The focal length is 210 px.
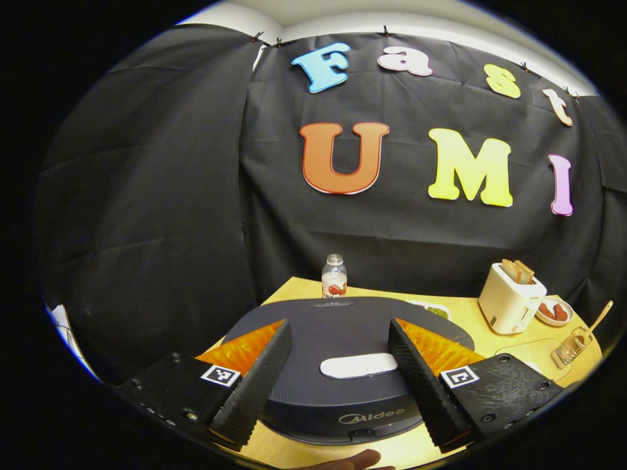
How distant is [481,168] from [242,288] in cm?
106.1

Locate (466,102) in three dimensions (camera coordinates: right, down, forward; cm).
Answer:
(50.4, -55.2, 43.8)

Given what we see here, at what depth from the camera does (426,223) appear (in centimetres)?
59.3

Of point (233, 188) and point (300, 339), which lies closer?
point (300, 339)

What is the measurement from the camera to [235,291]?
0.82 meters

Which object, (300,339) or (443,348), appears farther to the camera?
(300,339)

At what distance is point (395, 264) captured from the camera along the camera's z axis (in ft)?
2.15

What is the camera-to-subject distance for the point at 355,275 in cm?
70.9

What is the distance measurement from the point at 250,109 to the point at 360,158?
1.693 ft

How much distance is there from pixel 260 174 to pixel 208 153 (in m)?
0.23

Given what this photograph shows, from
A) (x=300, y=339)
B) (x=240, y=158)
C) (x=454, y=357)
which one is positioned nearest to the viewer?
(x=454, y=357)

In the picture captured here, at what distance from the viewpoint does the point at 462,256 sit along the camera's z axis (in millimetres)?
564

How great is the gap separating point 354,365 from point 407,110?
76.9 centimetres

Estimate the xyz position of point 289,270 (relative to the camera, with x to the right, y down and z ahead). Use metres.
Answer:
(-0.098, 0.159, 0.815)

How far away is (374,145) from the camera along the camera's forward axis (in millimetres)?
598

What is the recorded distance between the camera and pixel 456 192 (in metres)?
0.54

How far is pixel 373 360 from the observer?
11.2 cm
